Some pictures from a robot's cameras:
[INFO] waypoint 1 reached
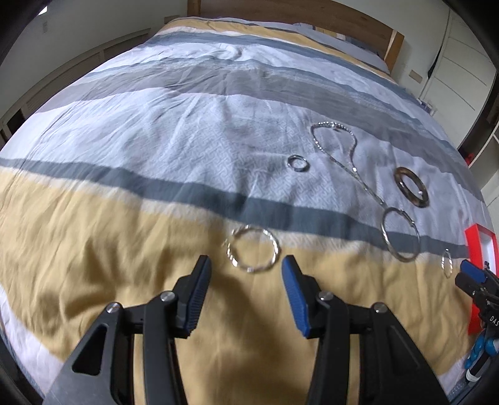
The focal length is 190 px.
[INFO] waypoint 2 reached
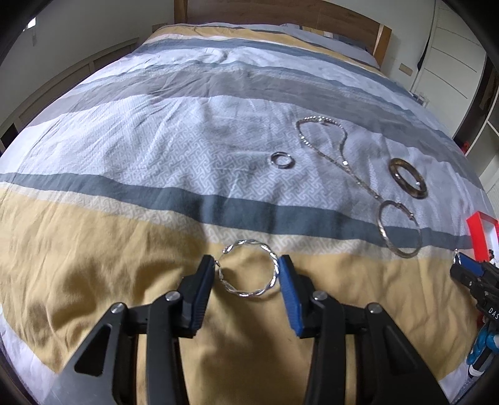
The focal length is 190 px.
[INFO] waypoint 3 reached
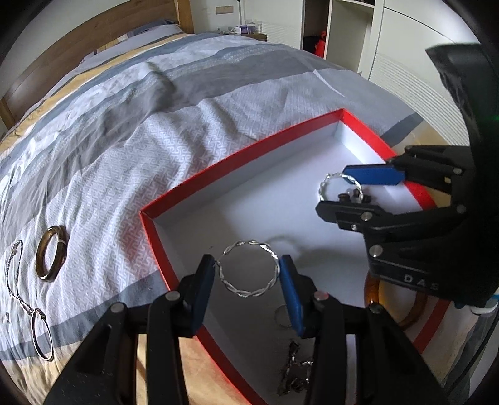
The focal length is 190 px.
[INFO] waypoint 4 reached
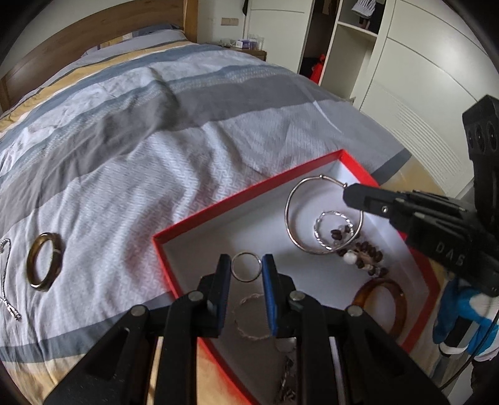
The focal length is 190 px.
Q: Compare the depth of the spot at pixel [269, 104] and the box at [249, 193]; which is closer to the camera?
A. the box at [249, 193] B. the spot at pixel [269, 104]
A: A
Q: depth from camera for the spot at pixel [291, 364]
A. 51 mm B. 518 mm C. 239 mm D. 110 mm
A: D
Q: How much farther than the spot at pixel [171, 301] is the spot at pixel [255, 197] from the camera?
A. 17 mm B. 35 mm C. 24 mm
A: B
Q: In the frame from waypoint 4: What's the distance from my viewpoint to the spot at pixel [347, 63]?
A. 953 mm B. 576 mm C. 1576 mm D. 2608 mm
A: A
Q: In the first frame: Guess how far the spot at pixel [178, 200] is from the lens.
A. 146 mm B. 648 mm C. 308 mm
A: A
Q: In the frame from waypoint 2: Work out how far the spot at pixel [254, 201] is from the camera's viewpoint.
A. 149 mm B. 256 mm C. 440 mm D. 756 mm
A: A
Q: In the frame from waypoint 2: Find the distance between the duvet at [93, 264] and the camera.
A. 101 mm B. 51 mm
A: A
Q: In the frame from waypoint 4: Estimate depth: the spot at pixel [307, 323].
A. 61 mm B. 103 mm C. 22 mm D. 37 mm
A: A
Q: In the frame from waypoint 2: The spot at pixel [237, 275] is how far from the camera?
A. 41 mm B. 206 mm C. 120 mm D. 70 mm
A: C
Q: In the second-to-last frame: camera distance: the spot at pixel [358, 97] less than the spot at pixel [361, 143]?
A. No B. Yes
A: A
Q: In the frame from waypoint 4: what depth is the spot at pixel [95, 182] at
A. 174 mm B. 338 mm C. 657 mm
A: A
